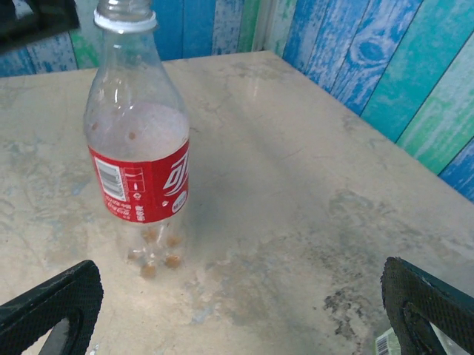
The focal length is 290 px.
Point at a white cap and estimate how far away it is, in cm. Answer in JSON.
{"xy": [121, 27], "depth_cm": 14.2}
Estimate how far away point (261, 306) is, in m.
0.295
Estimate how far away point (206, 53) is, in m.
0.765
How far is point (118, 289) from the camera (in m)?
0.288
